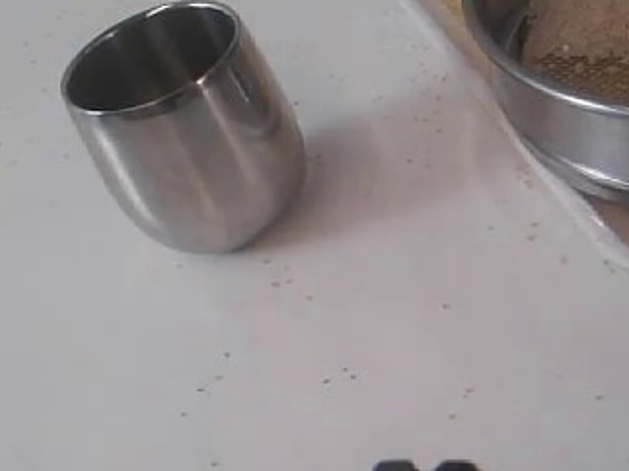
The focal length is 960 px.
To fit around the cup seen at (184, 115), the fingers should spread 70 millimetres.
